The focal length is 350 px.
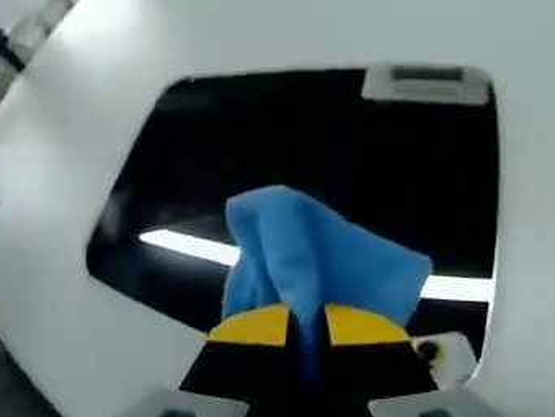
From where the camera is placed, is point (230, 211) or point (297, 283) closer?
point (297, 283)

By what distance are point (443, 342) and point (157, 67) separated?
30.0 cm

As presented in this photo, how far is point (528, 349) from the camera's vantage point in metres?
0.101

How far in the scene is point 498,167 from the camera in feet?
0.419

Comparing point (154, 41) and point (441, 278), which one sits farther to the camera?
point (154, 41)

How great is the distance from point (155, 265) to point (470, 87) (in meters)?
0.192

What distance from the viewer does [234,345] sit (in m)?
0.087

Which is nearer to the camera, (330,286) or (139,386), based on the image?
(330,286)

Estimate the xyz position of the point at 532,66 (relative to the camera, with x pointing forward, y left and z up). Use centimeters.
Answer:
(14.3, -14.5, 7.4)

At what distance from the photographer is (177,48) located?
0.285 metres

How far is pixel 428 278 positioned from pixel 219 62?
0.212m

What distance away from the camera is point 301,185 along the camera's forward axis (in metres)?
0.166

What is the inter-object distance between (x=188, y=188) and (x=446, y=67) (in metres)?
0.160

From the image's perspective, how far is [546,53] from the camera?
141 mm

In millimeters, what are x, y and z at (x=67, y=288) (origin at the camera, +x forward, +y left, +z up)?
(209, 148, -63)

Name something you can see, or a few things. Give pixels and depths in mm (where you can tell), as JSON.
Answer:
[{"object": "cloth", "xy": [314, 259], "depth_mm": 120}, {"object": "mirror", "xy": [306, 169]}]

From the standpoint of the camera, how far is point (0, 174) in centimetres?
35.4

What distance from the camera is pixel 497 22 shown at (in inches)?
6.43
